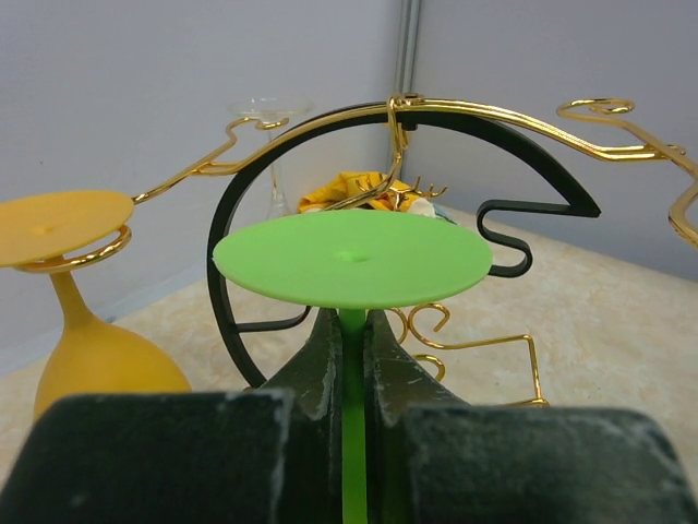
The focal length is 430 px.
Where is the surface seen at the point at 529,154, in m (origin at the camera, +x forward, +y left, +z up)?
(0.217, -0.089, 0.055)

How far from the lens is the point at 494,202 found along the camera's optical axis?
243 millimetres

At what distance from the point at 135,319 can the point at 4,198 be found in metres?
0.181

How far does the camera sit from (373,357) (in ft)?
0.322

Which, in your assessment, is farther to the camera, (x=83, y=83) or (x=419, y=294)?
(x=83, y=83)

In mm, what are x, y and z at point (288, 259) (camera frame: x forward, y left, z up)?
(113, 18, 1)

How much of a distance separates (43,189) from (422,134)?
68.1 cm

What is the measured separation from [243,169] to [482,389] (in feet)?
1.086

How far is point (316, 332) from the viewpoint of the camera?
116 millimetres

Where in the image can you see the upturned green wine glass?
(351,257)

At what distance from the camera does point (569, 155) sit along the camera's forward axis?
2.412ft

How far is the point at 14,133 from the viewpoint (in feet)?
1.288

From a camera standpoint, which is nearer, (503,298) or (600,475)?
(600,475)

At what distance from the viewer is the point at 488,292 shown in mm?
599

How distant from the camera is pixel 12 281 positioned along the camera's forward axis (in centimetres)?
43.1

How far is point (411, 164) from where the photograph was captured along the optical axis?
935 mm

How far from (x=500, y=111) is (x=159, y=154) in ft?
1.429

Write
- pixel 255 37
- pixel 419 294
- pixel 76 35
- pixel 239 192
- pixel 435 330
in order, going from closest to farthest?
pixel 419 294 < pixel 239 192 < pixel 76 35 < pixel 435 330 < pixel 255 37
